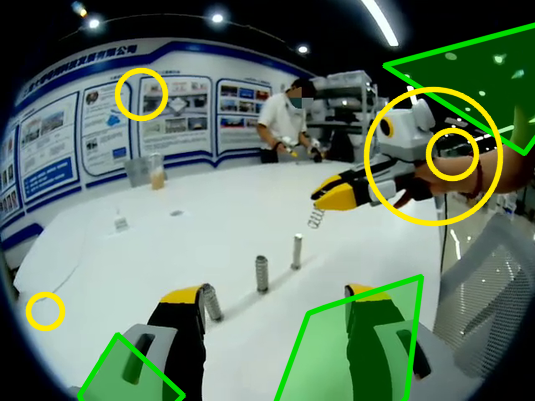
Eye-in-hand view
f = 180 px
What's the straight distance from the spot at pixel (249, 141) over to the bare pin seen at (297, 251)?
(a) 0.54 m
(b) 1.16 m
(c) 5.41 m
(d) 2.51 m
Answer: (d)
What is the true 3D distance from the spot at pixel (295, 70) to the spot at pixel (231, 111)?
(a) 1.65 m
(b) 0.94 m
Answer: (a)
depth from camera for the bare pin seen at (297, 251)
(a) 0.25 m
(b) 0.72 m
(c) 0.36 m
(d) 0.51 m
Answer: (a)
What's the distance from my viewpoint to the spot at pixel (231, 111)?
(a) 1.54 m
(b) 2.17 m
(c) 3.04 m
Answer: (b)
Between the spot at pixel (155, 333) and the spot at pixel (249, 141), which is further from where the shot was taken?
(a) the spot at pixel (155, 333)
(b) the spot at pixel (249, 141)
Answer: (b)
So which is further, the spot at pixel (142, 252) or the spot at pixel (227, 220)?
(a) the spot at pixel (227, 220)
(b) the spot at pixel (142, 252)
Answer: (a)
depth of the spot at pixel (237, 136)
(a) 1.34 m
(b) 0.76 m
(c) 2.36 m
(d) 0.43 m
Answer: (c)
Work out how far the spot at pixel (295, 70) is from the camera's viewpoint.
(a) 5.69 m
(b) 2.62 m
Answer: (b)
